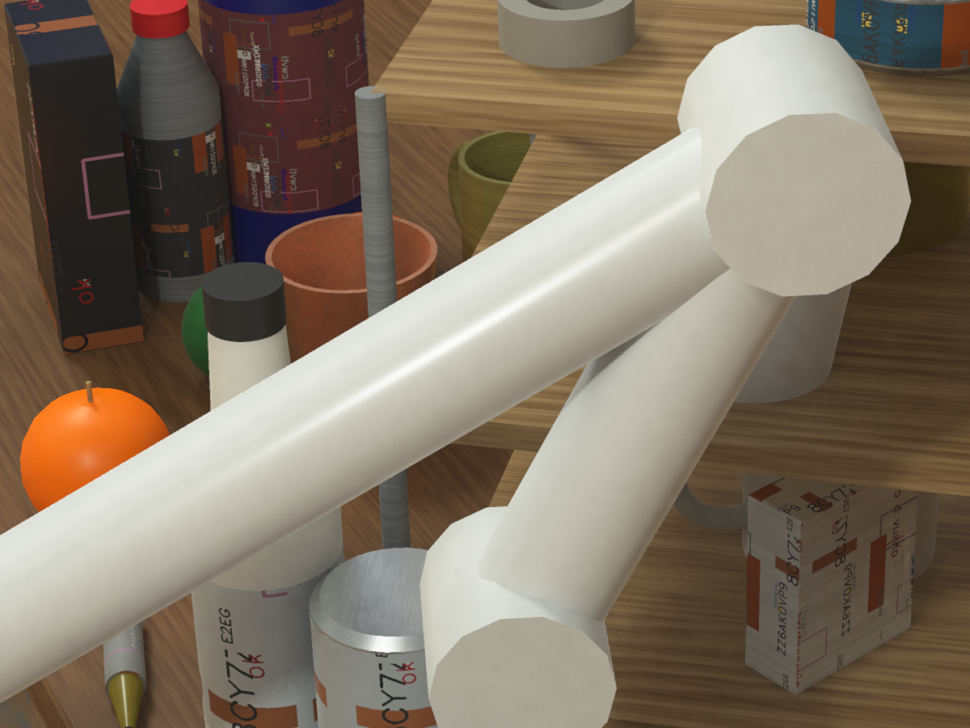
the marker at (125, 674) camera distance - 1.16 m
estimated depth of point (785, 182) - 0.82 m
closer one (the box at (825, 576), the bottle at (173, 155)) - the box
farther-by point (724, 482) vs point (410, 111) - 0.27 m
lens-to-point (251, 84) distance - 1.45 m
